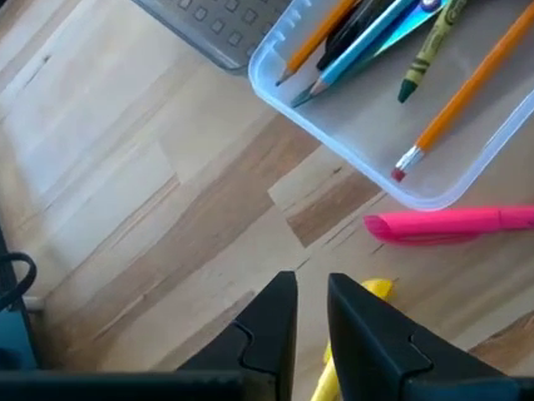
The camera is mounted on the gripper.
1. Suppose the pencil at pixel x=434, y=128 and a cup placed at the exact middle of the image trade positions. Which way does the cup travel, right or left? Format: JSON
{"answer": "right"}
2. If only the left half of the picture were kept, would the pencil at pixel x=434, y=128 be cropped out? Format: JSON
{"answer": "yes"}
